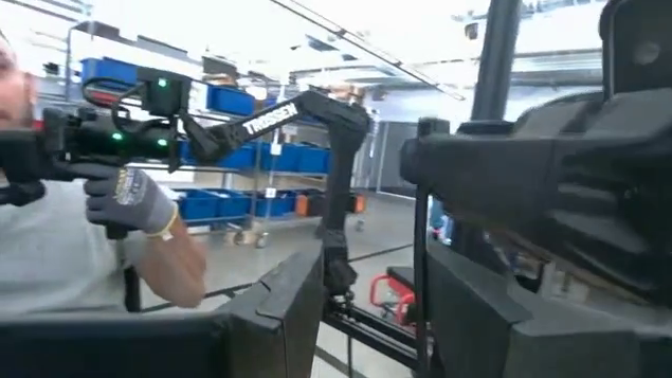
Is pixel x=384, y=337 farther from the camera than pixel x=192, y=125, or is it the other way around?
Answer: pixel x=384, y=337
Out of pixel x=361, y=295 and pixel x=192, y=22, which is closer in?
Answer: pixel x=361, y=295
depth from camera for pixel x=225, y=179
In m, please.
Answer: 3.84 m
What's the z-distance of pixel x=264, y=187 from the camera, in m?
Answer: 3.88 m
